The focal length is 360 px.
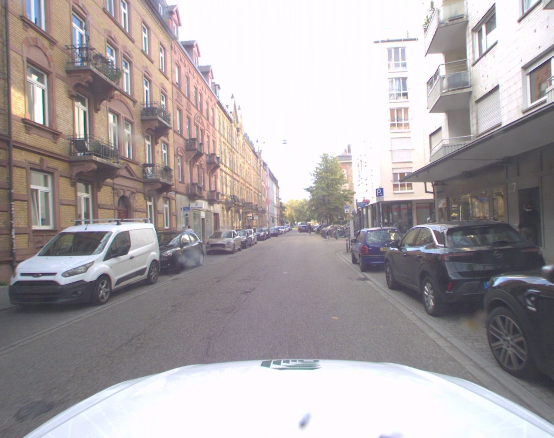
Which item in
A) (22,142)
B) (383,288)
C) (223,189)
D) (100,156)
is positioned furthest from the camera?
(223,189)

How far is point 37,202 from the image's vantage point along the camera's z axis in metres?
12.9

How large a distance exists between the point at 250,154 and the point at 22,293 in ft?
191

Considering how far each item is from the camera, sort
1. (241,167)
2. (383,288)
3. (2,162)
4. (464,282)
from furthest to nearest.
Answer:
1. (241,167)
2. (2,162)
3. (383,288)
4. (464,282)

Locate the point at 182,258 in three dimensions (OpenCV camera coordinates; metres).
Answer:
(-3.45, 1.45, 13.20)

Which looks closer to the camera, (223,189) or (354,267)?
(354,267)

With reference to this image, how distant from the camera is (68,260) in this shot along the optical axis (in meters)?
7.60

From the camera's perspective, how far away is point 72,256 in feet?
25.7

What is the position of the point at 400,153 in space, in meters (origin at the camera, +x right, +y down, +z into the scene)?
(11.32, -5.92, 32.59)

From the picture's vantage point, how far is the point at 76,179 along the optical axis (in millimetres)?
14809

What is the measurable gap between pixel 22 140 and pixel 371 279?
12.1 metres

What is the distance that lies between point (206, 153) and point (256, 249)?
13.2 meters

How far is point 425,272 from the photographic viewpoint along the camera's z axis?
6.21m

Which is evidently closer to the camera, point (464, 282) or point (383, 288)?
point (464, 282)

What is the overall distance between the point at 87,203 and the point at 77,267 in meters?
9.77

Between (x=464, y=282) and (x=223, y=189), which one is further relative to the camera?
(x=223, y=189)

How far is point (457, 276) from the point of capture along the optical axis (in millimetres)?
5379

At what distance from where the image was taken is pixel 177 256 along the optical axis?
1262cm

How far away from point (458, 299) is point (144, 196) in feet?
62.1

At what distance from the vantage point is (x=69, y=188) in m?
14.4

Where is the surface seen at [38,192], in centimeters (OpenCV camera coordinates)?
(-849, -92, 1300)

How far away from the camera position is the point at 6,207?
1125 cm

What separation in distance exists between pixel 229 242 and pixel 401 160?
19.0 meters
